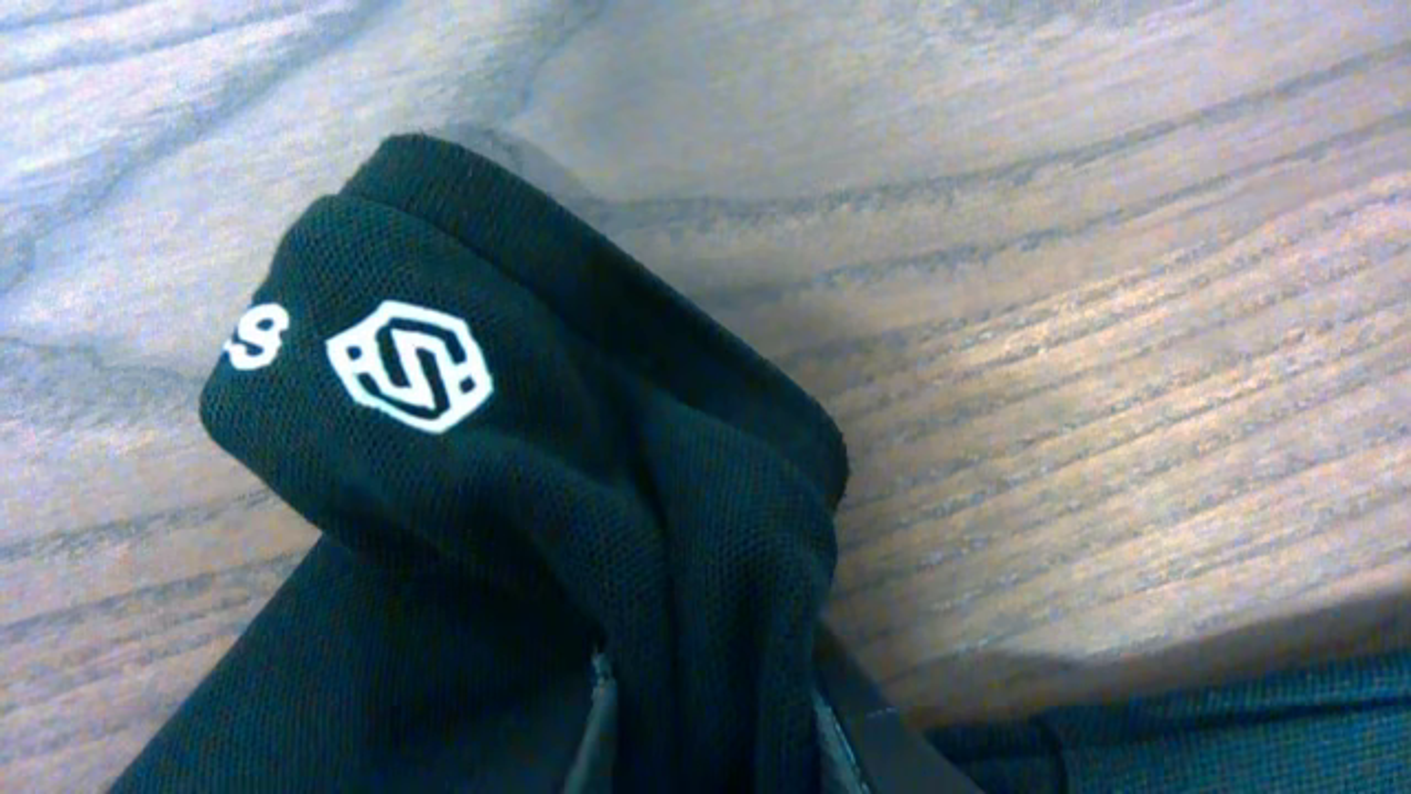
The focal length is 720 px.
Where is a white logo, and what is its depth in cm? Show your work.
Pixel: (408, 362)
Endpoints: (374, 311), (454, 424)
Apparent size = √((454 - 374)² + (424 - 311)²) = 138 px
Physical size ≈ 1.9 cm
Depth = focal length · physical size / apparent size = 720 · 1.9 / 138 = 9.9 cm
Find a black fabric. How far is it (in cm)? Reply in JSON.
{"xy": [596, 519], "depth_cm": 10.0}
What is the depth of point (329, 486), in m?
0.101
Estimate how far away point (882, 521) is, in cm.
10.7
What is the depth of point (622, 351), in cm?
11.4
